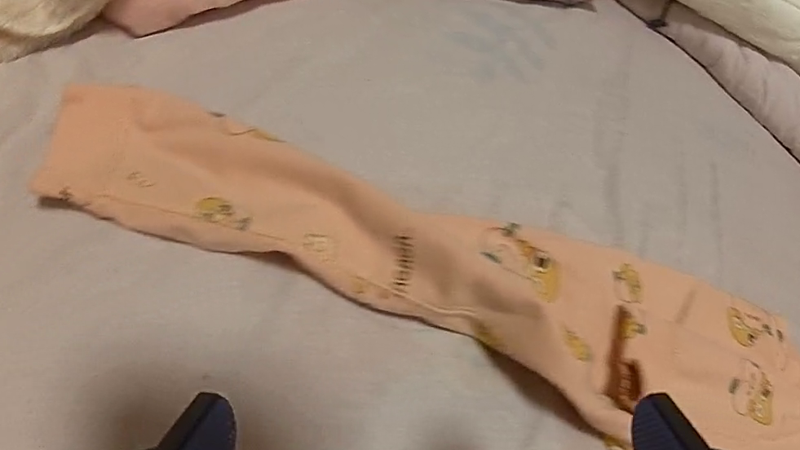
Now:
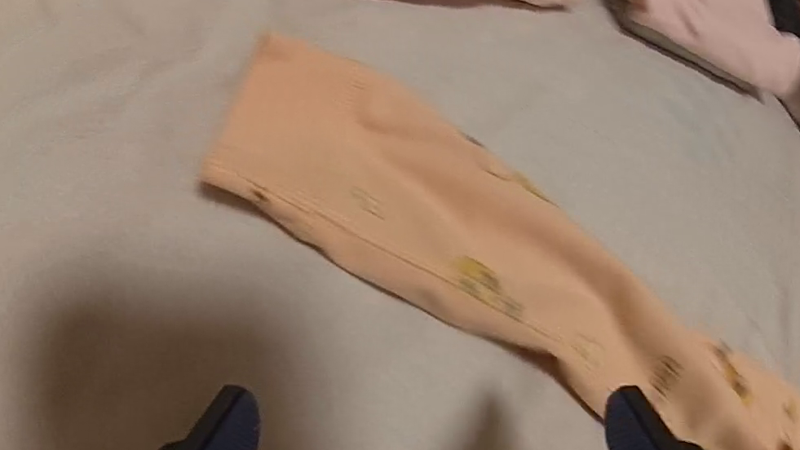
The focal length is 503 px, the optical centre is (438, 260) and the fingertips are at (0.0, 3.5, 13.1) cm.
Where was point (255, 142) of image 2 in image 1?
[64, 162]
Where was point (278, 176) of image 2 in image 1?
[78, 179]
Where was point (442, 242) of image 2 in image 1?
[192, 192]
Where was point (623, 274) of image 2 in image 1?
[346, 180]
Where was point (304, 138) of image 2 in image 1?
[96, 150]
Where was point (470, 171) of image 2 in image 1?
[214, 137]
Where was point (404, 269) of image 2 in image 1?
[166, 216]
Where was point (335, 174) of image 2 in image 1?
[117, 167]
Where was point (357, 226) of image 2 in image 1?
[130, 196]
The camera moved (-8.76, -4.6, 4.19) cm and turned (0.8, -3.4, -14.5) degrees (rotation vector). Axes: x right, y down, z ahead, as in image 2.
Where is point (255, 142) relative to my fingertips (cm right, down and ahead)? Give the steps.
Same point in image 1: (64, 162)
Lens distortion: too large to triangulate
Depth by eye ≈ 15.2 cm
Right of the camera ≈ -5.9 cm
Down from the camera ≈ -3.8 cm
Offset = (right, down, depth) - fingertips = (-5.9, -3.8, 15.2) - (0.0, 3.5, 13.1) = (-5.9, -7.3, 2.1) cm
Between the fingers? no
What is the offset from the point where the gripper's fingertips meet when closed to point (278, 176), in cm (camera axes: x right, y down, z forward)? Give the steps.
Same point in image 1: (78, 179)
Lens distortion: too large to triangulate
Depth by eye ≈ 15.0 cm
Right of the camera ≈ -5.0 cm
Down from the camera ≈ -2.6 cm
Offset = (right, down, depth) - fingertips = (-5.0, -2.6, 15.0) - (0.0, 3.5, 13.1) = (-5.0, -6.1, 1.9) cm
Between the fingers? no
